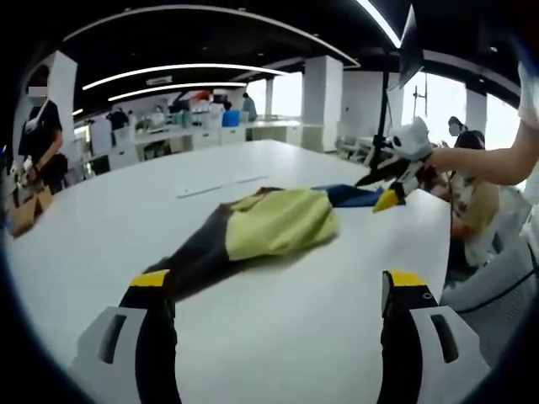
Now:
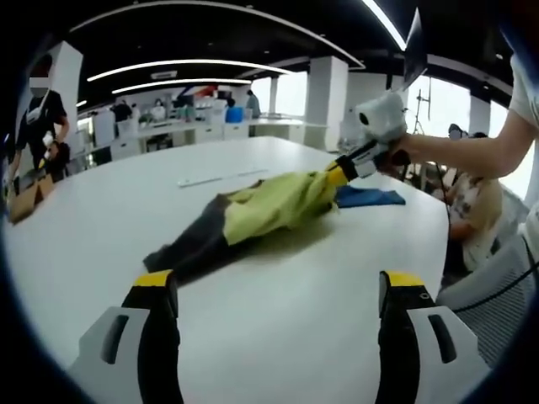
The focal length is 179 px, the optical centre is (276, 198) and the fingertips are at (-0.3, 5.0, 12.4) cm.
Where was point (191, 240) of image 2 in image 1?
[192, 251]
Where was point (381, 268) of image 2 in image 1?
[384, 268]
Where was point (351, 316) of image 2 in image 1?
[355, 320]
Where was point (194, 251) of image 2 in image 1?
[195, 261]
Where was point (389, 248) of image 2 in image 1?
[391, 248]
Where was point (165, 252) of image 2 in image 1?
[165, 265]
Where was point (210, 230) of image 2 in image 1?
[211, 240]
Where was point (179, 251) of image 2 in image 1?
[179, 262]
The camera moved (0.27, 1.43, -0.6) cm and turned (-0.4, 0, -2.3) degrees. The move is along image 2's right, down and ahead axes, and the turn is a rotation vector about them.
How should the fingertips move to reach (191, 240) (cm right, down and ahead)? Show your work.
Same point in image 1: (192, 251)
Lens distortion: too large to triangulate
Estimated depth ≈ 23.3 cm
Right of the camera ≈ -12.3 cm
Down from the camera ≈ 6.0 cm
From the fingertips = (right, down, depth) - fingertips = (-12.3, 6.0, 23.3) - (-0.3, 5.0, 12.4) = (-12.0, 1.0, 10.9) cm
Between the fingers? no
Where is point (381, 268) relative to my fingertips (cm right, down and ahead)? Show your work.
Same point in image 1: (384, 268)
Lens distortion: too large to triangulate
Estimated depth ≈ 22.9 cm
Right of the camera ≈ 16.5 cm
Down from the camera ≈ 11.0 cm
From the fingertips = (right, down, depth) - fingertips = (16.5, 11.0, 22.9) - (-0.3, 5.0, 12.4) = (16.8, 6.0, 10.5) cm
Between the fingers? no
